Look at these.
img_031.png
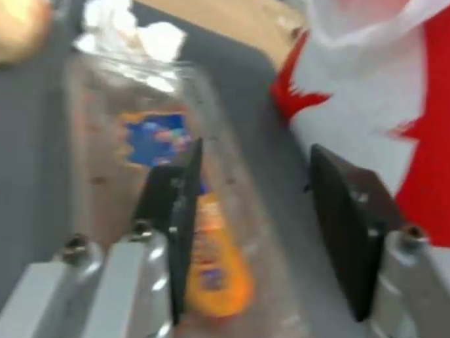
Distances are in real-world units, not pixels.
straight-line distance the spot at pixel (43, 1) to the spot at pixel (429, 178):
29.7 cm
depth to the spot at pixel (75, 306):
7.8 cm
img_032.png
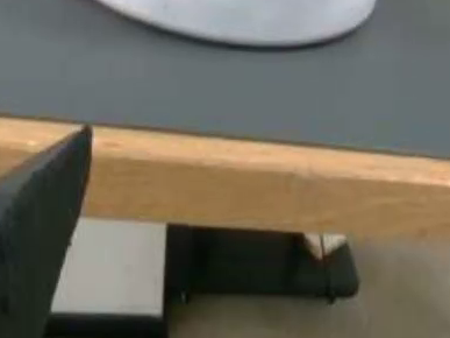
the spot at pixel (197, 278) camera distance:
128.6 cm
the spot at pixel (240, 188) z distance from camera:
21.1 cm
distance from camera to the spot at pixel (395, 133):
23.2 cm
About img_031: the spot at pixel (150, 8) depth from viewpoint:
38.8 cm
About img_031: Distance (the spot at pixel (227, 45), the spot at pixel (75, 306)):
39.9 cm
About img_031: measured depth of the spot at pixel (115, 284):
6.9 cm
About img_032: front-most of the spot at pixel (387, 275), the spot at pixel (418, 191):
the spot at pixel (418, 191)
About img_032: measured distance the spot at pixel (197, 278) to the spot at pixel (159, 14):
105.9 cm
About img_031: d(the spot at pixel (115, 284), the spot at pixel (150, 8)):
36.6 cm
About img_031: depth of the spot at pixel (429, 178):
22.0 cm
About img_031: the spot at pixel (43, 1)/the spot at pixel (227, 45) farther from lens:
the spot at pixel (227, 45)
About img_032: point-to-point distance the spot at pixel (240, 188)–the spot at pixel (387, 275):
127.0 cm
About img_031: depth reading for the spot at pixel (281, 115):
40.0 cm
